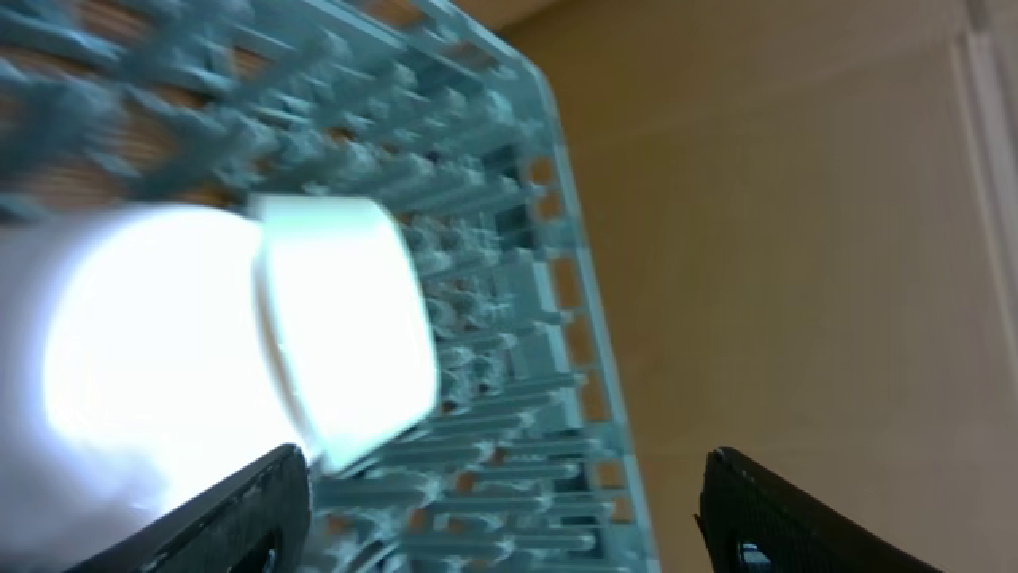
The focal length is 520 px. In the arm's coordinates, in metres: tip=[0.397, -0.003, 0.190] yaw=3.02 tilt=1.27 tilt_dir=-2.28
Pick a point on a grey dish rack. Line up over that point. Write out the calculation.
Grey dish rack: pixel (401, 116)
Where the gripper would land: (178, 496)
Offset right in the picture ≈ 0.110 m
Offset up in the picture ≈ 0.267 m
Picture right, in the arm's axes = (cos(yaw), sin(yaw)) = (cos(3.02), sin(3.02)) = (-0.993, 0.121)
Picture up, in the arm's axes = (-sin(yaw), cos(yaw)) = (-0.121, -0.993)
Move = offset right * picture right + offset up * picture up = 0.110 * (-0.993, 0.121) + 0.267 * (-0.121, -0.993) = (-0.142, -0.252) m
New position = tip + move = (0.397, -0.003) + (-0.142, -0.252) = (0.255, -0.255) m
Distance to move = sqrt((-0.142)^2 + (-0.252)^2) = 0.289 m
Lined up already (within 0.02 m)? 0.289 >= 0.02, so no
